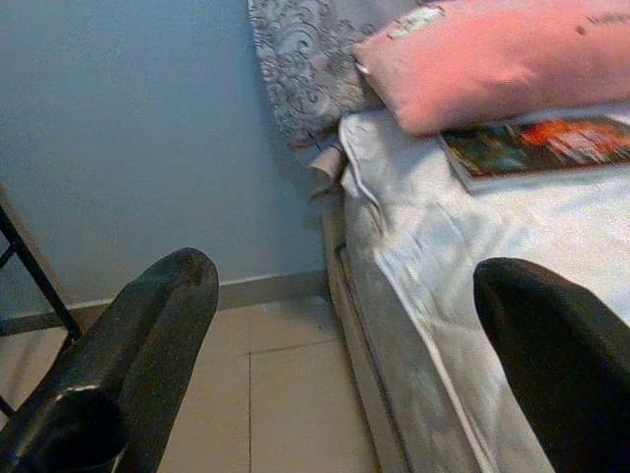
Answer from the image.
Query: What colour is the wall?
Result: Light blue
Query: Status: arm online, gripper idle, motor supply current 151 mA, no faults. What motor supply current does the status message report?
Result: The motor supply current is 151 mA.
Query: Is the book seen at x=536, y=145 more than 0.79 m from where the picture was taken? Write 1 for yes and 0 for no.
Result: 0
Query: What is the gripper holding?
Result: Nothing
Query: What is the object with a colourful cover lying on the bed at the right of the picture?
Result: It is a book or magazine.
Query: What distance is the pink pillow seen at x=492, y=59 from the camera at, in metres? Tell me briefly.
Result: In this image, the depth of the pink pillow seen at x=492, y=59 is roughly 0.480 m.
